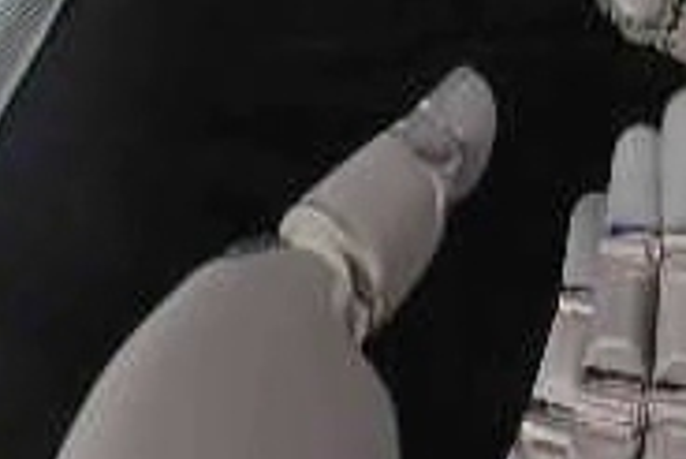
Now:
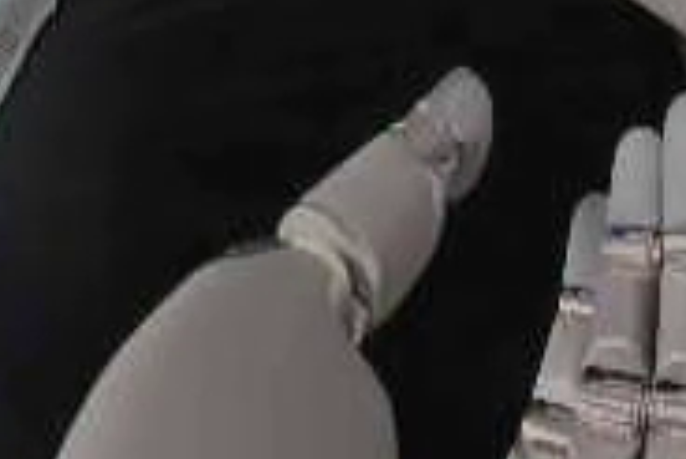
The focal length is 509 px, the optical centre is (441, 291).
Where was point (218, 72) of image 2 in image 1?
[251, 33]
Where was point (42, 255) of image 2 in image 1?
[73, 205]
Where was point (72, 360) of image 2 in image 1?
[100, 307]
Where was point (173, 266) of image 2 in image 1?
[202, 220]
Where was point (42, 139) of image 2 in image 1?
[75, 93]
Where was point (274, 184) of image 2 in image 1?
[304, 145]
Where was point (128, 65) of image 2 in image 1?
[162, 23]
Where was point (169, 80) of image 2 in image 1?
[203, 39]
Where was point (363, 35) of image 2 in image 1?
[397, 4]
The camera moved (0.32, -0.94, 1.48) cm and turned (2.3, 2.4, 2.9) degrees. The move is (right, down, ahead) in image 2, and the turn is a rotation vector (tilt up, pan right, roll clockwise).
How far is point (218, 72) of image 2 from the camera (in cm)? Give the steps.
Same point in image 1: (251, 33)
Lens distortion: too large to triangulate
Depth by eye ≈ 100.2 cm
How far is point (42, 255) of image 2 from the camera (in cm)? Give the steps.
Same point in image 1: (73, 205)
Lens distortion: too large to triangulate
Depth by eye ≈ 86.0 cm
